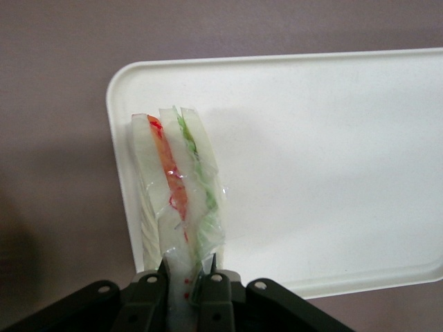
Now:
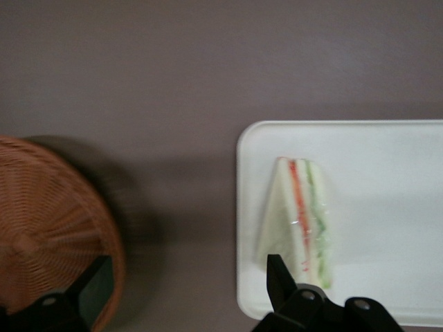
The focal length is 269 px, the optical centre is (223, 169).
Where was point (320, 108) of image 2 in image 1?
[212, 42]
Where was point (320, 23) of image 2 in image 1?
out of view
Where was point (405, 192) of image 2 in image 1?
[326, 145]
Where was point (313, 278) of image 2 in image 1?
[230, 259]
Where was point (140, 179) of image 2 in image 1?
out of view
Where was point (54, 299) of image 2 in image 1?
on the gripper
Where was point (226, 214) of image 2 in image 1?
[109, 193]
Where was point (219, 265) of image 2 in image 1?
[111, 259]
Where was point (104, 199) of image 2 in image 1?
out of view
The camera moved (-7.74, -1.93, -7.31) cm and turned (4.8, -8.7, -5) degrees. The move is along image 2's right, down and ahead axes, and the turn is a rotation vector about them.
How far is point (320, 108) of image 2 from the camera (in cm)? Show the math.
In image 1: (212, 42)
Lens distortion: small
With the camera's turn undone = (212, 42) rotated by (-4.8, 8.7, 5) degrees = (263, 69)
Shift in x = 263 - 320 = -57 px
Pixels from centre = 263 - 223 = 40 px
Depth = (focal length * move right - pixels from centre * move ahead) / shift = (269 * (-7.74) - 40 * (-7.31)) / (-57) = (-2082.06 - (-292.4)) / (-57) = -1789.66 / (-57) = 31.4 cm
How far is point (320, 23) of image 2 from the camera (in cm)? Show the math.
In image 1: out of view, so can't triangulate
Depth ~ 29.6 cm
